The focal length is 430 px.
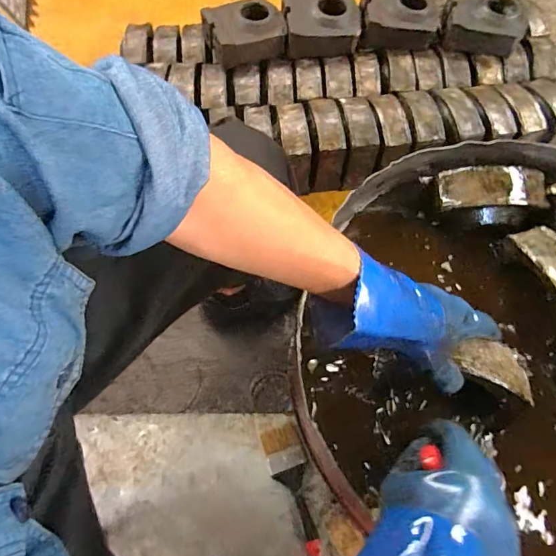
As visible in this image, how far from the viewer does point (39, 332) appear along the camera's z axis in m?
0.24

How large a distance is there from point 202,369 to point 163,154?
2.273ft

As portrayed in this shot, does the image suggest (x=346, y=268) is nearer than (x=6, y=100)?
No

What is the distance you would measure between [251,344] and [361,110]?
0.60m

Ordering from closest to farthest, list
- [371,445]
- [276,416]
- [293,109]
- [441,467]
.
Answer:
[441,467] → [371,445] → [276,416] → [293,109]

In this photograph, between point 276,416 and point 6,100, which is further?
point 276,416

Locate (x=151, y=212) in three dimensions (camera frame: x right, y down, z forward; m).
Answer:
(-0.084, -0.043, 0.278)

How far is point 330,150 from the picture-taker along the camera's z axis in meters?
0.95

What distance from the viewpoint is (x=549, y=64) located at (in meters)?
1.07

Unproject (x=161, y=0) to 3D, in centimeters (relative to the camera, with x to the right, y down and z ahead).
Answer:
(-45.4, -107.9, 157.2)

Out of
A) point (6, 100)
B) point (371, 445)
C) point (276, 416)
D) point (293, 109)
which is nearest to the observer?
point (6, 100)

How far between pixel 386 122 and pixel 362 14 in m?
0.30

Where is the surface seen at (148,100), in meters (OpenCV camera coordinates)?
(-0.082, -0.113, 0.262)

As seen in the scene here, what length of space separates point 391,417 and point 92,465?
1.897ft

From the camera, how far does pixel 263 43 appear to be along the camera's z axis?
3.387ft

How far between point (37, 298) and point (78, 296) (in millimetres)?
30

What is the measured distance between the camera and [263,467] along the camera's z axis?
806mm

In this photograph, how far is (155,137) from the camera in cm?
26.0

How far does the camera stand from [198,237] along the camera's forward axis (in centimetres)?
34.2

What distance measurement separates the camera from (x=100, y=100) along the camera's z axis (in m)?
0.24

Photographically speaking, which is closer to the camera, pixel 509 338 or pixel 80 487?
pixel 80 487

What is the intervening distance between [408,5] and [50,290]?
1.16 meters

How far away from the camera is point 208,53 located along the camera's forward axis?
1075 mm
